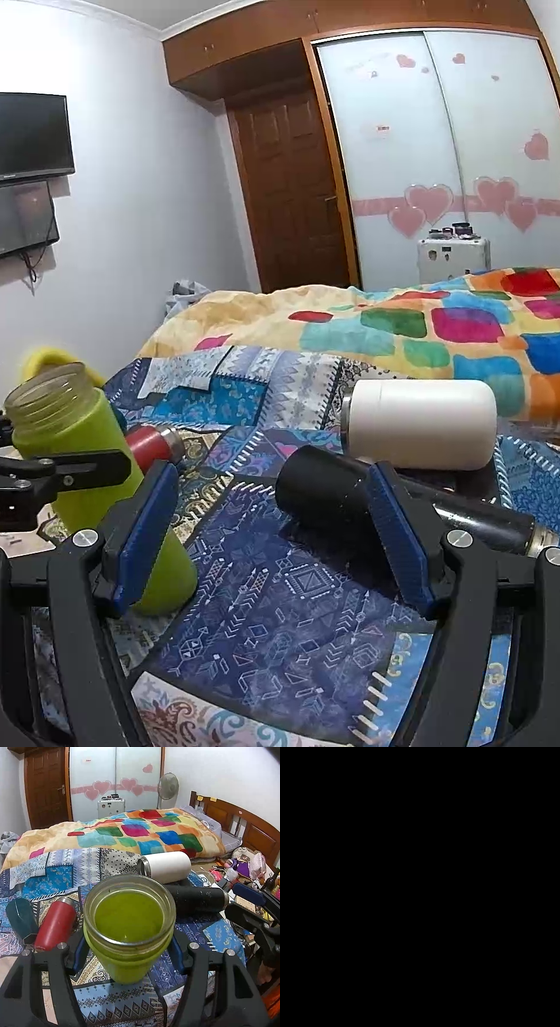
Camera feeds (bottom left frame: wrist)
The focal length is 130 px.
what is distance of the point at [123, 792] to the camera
66.6 inches.

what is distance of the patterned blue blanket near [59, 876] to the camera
17.5 inches.

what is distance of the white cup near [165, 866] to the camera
12.5 inches.

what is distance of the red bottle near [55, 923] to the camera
7.5 inches.

